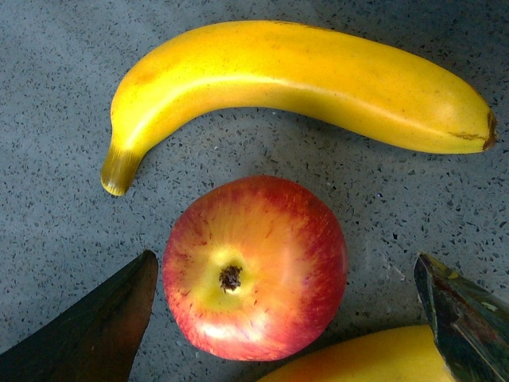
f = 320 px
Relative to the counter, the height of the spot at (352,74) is 4 centimetres.
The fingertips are 6 centimetres off the counter.
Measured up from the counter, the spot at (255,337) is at 6 centimetres.
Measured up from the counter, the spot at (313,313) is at 6 centimetres.
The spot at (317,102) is 3 centimetres above the counter.
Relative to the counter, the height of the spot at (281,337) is 6 centimetres.
